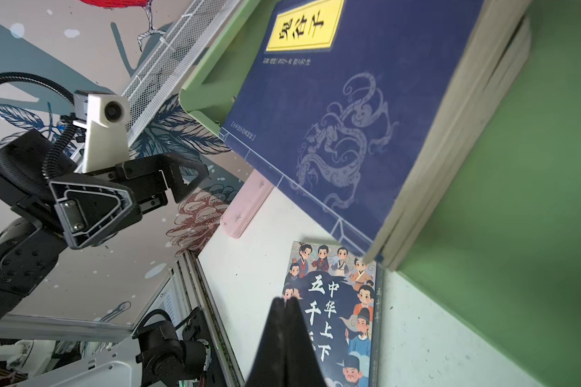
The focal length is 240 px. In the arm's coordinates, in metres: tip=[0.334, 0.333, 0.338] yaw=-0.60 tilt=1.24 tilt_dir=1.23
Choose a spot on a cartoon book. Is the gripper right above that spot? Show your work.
Cartoon book: at (333, 284)
Going straight down, the gripper lands at: (436, 356)
Error right in the image ≈ -0.115 m
Error up in the image ≈ 0.095 m
Image right, in the arm's axes = (cos(yaw), sin(yaw)) = (cos(-0.60), sin(-0.60)) = (0.825, -0.565)
Image up, in the arm's axes = (-sin(yaw), cos(yaw)) = (0.565, 0.825)
Move = error right × image right + error up × image up = -0.115 × (0.825, -0.565) + 0.095 × (0.565, 0.825) = (-0.041, 0.143) m
New position = tip + move = (0.334, 0.333) + (-0.041, 0.143) = (0.293, 0.476) m
Length of the move = √((-0.041)² + 0.143²) = 0.149 m
Lined up (within 0.02 m)? 0.149 ≥ 0.02, so no
